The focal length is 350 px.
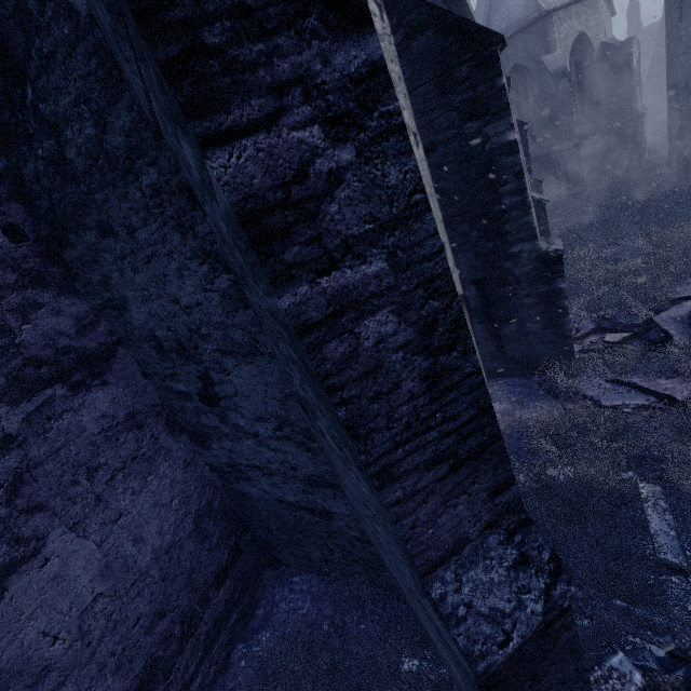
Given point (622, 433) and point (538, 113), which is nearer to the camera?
point (622, 433)

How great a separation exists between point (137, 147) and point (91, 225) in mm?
984

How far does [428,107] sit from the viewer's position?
16.1 ft

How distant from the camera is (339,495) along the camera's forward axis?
10.6ft

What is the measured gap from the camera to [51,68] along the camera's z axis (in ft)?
7.02

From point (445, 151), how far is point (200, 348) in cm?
450

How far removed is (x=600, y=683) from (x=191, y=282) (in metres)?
4.12

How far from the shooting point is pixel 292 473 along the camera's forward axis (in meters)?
3.40

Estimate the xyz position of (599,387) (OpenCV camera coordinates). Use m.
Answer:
(3.88, 0.63, 5.28)

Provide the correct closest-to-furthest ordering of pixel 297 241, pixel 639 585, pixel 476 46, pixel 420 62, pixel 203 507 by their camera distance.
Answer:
pixel 297 241
pixel 639 585
pixel 203 507
pixel 476 46
pixel 420 62

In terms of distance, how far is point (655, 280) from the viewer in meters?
6.86

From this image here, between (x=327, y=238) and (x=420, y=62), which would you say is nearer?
(x=327, y=238)

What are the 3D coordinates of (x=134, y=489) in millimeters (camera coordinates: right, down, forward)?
(-2089, 1427, 3420)

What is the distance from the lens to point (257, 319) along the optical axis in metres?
2.38

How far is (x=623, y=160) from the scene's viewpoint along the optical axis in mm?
16703

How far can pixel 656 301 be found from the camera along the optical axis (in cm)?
629

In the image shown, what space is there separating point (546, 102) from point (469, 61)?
1586 centimetres

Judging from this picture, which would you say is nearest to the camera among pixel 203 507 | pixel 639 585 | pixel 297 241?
pixel 297 241

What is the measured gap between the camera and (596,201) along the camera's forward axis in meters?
13.6

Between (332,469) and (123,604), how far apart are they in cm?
239

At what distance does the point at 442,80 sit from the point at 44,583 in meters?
6.92

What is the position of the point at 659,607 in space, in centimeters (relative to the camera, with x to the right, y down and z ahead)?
(259, 216, 285)

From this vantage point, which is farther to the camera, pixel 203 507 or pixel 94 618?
pixel 203 507
